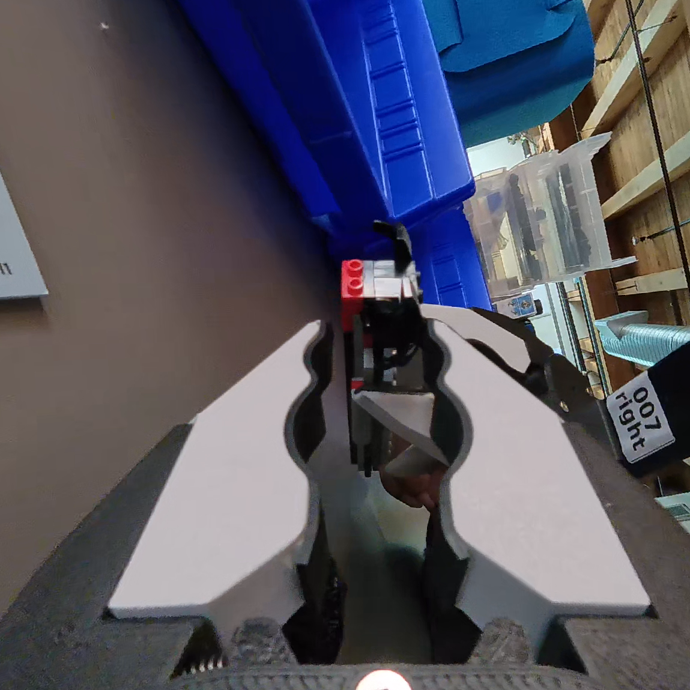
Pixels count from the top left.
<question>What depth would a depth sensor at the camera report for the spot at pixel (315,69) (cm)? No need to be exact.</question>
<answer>Around 22 cm.</answer>
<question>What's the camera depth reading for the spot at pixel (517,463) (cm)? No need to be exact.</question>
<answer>Around 8 cm.</answer>
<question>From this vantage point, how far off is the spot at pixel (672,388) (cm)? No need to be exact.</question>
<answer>It's about 21 cm away.</answer>
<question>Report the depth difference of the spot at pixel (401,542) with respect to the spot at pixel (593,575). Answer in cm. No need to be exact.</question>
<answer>26 cm farther.</answer>
